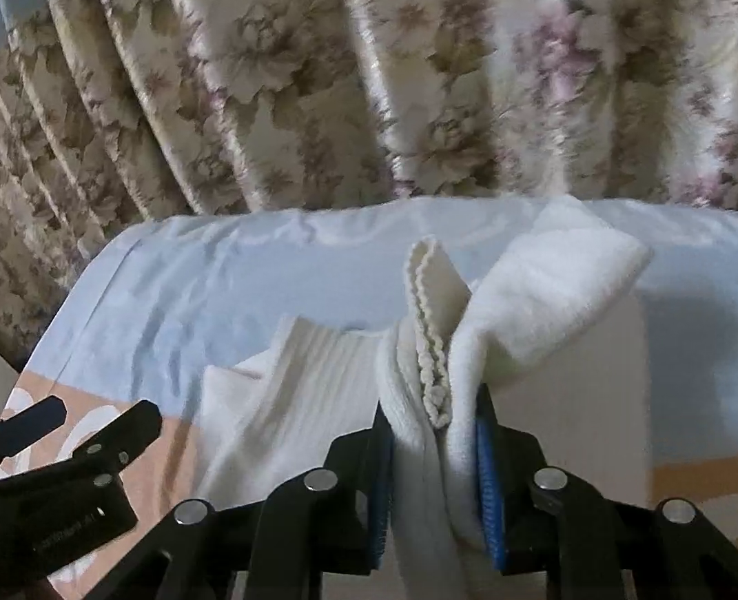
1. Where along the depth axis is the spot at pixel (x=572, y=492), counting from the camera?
66 mm
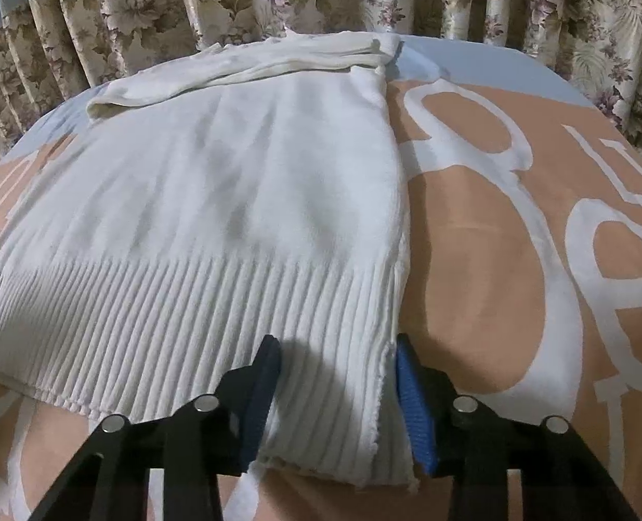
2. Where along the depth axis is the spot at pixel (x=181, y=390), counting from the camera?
120 mm
